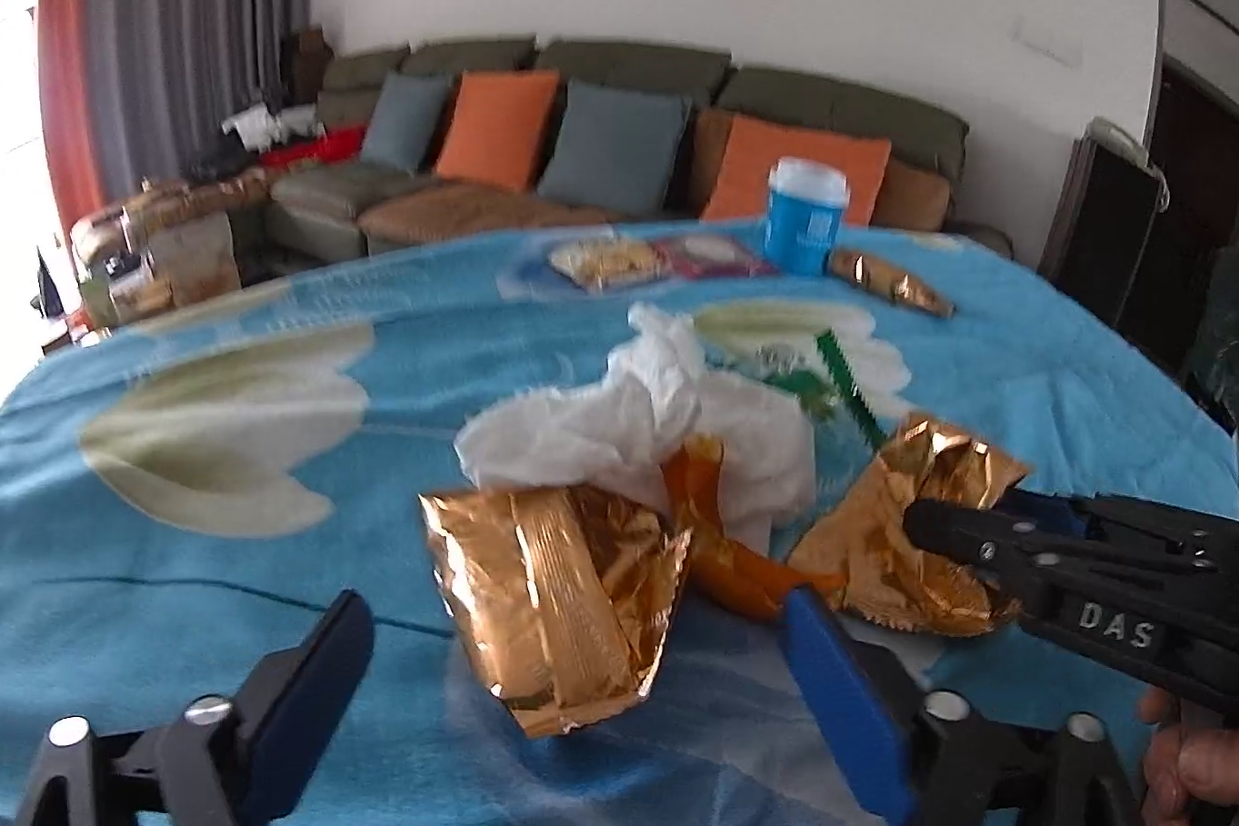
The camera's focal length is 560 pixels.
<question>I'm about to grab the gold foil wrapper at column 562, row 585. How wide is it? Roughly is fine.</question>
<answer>Something like 0.06 m.</answer>
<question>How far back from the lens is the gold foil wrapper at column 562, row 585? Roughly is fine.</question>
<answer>Roughly 0.13 m.</answer>
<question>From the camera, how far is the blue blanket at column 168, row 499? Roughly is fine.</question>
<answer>It's 0.17 m away.</answer>
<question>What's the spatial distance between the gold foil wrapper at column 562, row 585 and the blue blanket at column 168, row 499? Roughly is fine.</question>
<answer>About 0.16 m, straight-line.</answer>
